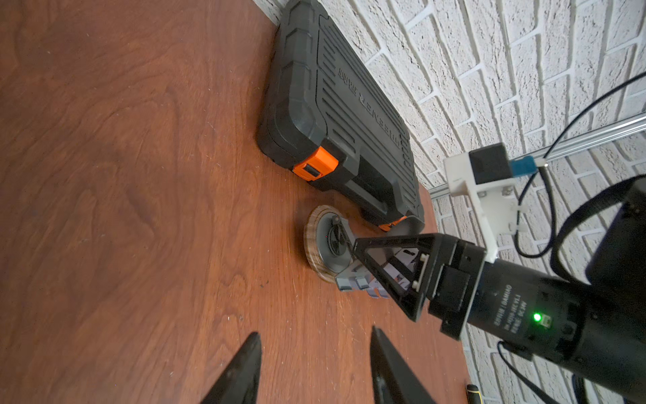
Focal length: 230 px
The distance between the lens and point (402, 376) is 67 mm.
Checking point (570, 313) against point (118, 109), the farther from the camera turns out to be point (118, 109).
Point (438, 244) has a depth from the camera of 183 mm.
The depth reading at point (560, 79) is 521 mm.
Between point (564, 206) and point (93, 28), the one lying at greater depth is point (564, 206).
